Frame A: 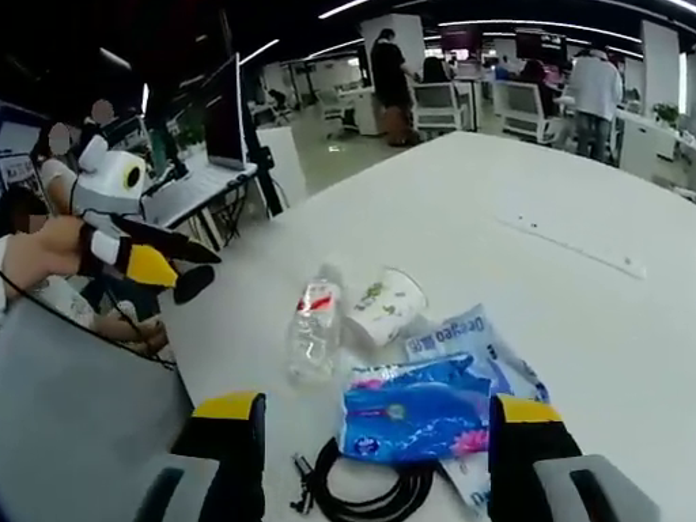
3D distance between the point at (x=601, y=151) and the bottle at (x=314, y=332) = 2842 mm
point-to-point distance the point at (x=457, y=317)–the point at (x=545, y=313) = 131 mm
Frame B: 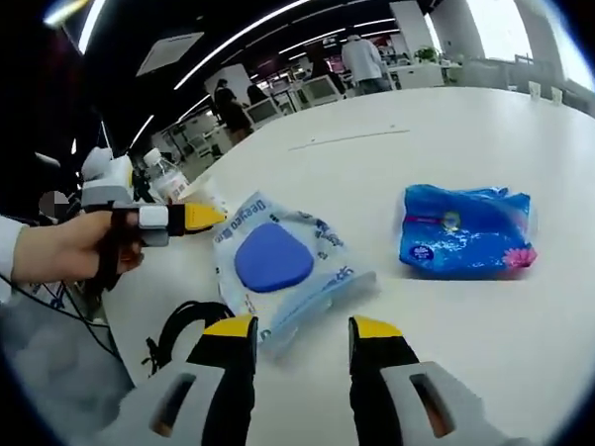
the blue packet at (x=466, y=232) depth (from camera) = 137 mm
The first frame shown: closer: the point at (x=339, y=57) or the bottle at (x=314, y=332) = the bottle at (x=314, y=332)
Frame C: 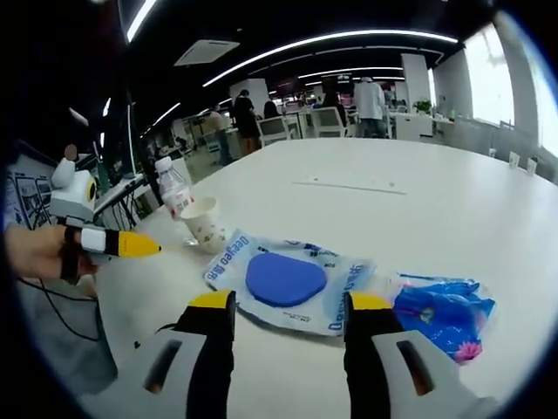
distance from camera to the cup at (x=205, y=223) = 266 mm
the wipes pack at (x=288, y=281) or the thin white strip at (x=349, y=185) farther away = the thin white strip
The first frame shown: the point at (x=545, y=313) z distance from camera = 300 mm
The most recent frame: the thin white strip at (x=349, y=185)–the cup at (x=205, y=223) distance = 328 mm
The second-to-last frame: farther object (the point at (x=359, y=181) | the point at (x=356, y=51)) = the point at (x=356, y=51)
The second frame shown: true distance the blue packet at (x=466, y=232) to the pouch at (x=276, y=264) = 183 mm
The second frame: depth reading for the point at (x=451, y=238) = 141 mm
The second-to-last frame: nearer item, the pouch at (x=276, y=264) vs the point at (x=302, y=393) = the point at (x=302, y=393)
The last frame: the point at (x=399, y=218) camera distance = 283 mm
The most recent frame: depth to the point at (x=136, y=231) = 444 mm
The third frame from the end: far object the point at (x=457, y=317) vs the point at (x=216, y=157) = the point at (x=216, y=157)
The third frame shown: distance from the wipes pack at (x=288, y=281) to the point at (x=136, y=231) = 543 mm
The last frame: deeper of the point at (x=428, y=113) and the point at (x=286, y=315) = the point at (x=428, y=113)
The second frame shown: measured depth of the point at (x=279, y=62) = 2714 mm
